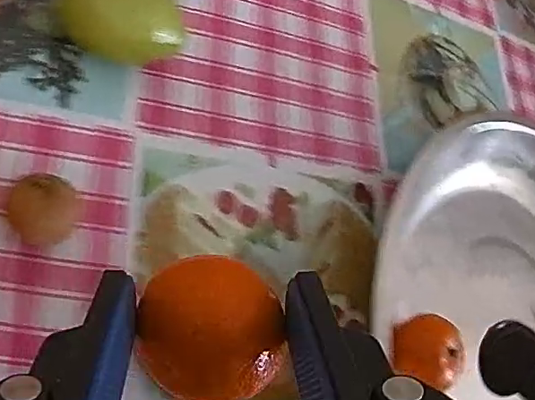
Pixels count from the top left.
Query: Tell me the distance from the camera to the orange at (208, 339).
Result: roughly 11.3 cm
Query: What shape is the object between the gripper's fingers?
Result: Round, like a ball
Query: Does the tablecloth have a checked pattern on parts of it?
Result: Yes, it does.
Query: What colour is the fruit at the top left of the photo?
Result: The fruit at the top left is yellowish green.
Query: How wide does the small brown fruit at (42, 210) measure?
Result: roughly 2.6 cm
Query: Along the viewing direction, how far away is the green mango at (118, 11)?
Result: roughly 20.7 cm
